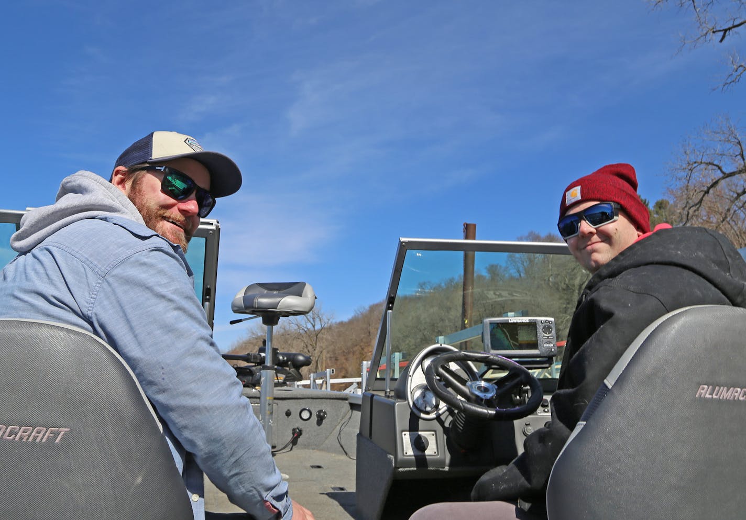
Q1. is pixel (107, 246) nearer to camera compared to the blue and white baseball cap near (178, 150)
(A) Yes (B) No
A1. (A) Yes

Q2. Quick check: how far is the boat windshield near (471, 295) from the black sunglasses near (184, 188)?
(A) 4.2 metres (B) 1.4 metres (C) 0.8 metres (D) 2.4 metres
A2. (B) 1.4 metres

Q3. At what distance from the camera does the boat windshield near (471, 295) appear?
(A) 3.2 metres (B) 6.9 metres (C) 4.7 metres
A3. (A) 3.2 metres

